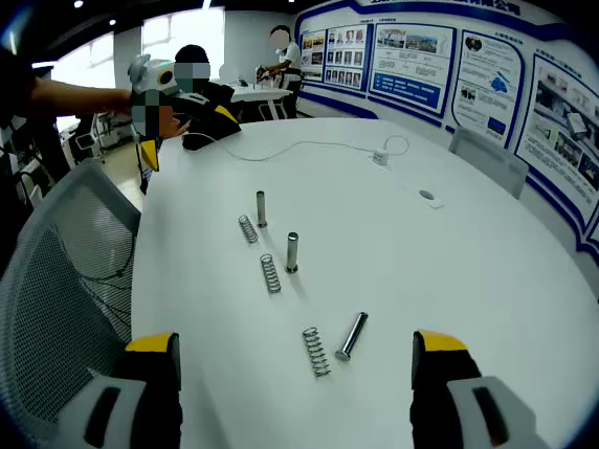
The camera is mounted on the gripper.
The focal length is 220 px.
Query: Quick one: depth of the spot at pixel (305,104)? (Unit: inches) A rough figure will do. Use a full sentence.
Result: Relative to the camera, the spot at pixel (305,104) sits at a depth of 165 in.
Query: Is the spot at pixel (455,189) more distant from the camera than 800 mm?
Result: No
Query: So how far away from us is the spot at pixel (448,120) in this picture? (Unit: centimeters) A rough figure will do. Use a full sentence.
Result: From where the picture was taken, the spot at pixel (448,120) is about 169 cm away.
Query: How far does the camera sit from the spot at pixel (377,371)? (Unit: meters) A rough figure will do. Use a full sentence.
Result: Measured from the camera, the spot at pixel (377,371) is 0.18 m away.
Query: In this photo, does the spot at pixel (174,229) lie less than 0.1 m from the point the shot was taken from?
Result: No
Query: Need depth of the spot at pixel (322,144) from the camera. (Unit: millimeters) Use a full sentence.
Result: The camera is separated from the spot at pixel (322,144) by 654 mm.
